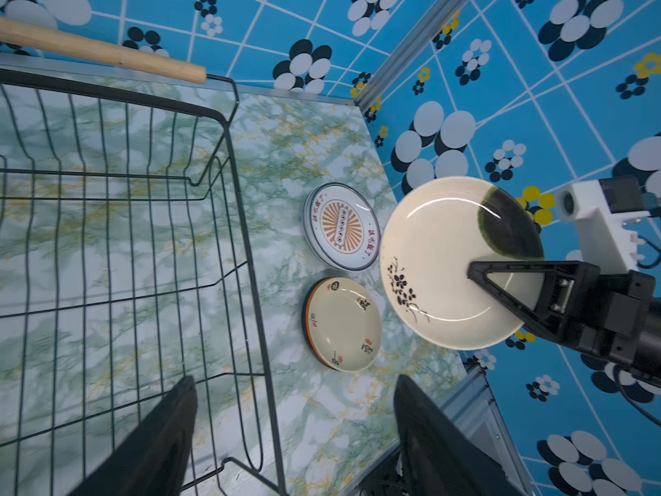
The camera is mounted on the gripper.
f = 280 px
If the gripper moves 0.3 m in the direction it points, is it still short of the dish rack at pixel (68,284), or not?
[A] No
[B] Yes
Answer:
[A]
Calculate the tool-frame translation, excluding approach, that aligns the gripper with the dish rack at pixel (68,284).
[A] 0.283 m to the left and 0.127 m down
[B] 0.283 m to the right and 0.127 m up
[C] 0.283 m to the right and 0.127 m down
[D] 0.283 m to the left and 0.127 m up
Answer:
[A]
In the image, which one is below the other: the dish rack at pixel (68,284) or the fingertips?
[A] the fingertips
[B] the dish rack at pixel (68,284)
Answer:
[A]
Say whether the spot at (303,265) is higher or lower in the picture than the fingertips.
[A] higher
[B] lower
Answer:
[A]
